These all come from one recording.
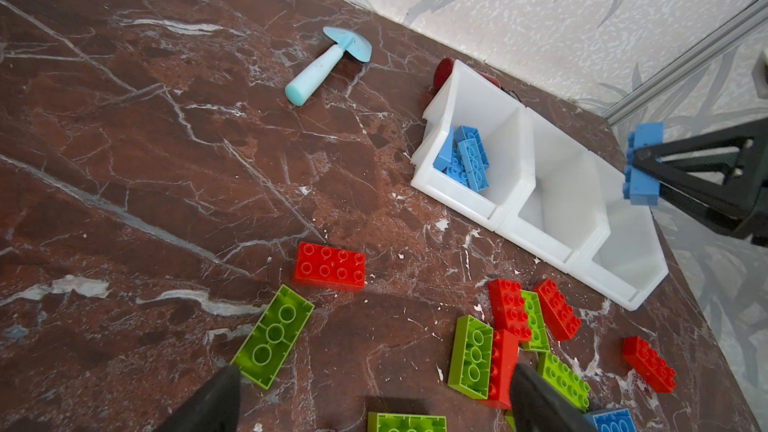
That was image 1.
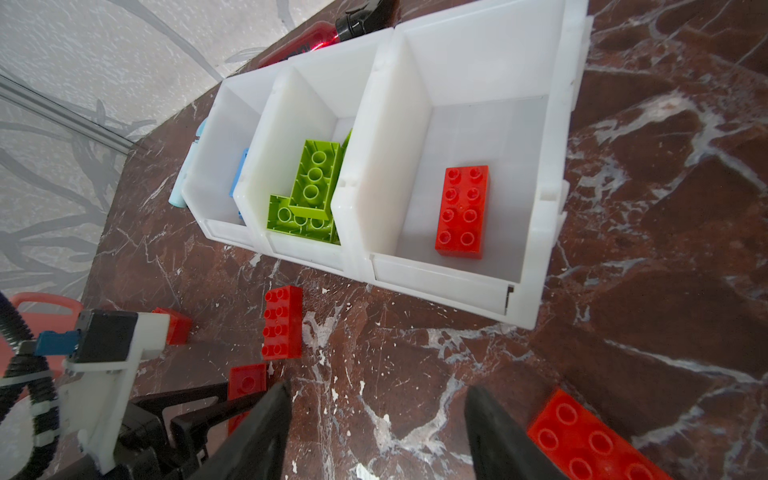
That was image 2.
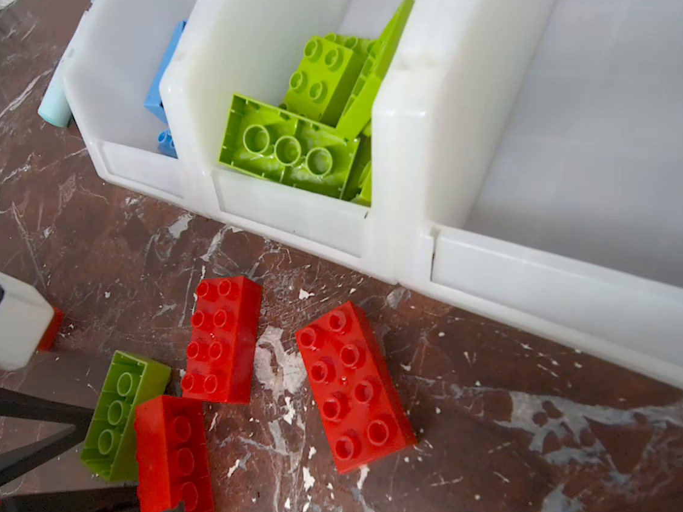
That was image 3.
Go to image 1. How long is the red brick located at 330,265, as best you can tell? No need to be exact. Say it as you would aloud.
sixty-three millimetres
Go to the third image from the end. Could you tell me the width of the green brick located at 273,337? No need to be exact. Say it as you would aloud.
thirty-two millimetres
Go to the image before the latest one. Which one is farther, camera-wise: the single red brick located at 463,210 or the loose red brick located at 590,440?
the single red brick
